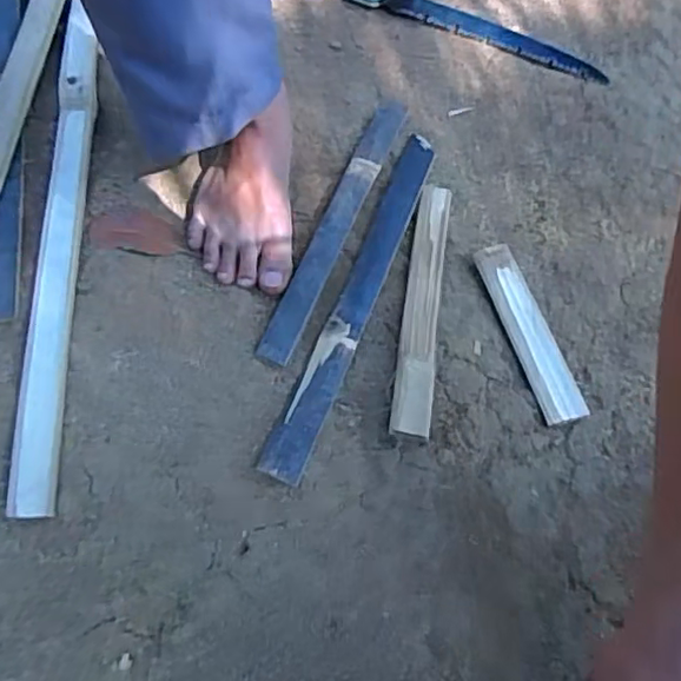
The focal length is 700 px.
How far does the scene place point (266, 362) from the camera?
0.634 meters

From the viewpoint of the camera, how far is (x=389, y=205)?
73.1 cm

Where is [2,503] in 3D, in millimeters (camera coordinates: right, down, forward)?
(-272, 131, 565)

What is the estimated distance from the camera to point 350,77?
2.728ft

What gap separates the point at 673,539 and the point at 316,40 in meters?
0.719

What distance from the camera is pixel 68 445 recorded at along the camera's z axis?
589 mm

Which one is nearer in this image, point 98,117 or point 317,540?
point 317,540

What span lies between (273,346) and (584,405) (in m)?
0.283

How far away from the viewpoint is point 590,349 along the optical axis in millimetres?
671

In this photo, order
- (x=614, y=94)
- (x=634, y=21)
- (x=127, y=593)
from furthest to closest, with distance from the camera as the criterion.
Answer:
(x=634, y=21) > (x=614, y=94) > (x=127, y=593)

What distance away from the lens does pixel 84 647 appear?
52.2 centimetres

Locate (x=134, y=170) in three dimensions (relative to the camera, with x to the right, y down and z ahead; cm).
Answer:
(-21.5, -17.8, 73.5)

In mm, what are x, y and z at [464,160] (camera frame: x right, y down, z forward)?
(138, -200, 782)

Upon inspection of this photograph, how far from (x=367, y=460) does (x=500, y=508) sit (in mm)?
119

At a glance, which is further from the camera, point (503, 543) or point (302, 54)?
point (302, 54)

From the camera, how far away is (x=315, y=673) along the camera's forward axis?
527 mm

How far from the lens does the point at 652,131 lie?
0.803 meters

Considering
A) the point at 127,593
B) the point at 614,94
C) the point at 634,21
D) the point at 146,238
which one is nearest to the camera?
the point at 127,593

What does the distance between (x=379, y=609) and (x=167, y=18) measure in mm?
472

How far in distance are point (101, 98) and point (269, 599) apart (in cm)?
57.1

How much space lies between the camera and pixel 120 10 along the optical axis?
0.506 metres

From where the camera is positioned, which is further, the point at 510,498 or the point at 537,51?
the point at 537,51

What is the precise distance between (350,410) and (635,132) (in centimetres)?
48.3
